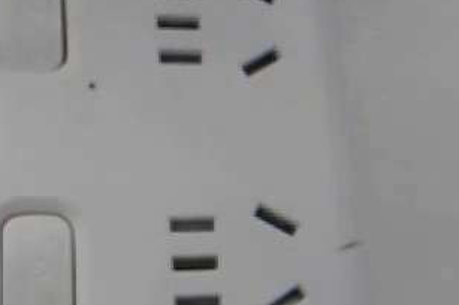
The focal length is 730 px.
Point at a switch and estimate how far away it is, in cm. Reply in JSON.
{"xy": [36, 239], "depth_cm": 11.2}
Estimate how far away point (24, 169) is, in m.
0.114
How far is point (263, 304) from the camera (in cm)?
11.5
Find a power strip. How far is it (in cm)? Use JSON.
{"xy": [151, 301], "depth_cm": 11.2}
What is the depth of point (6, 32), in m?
0.121
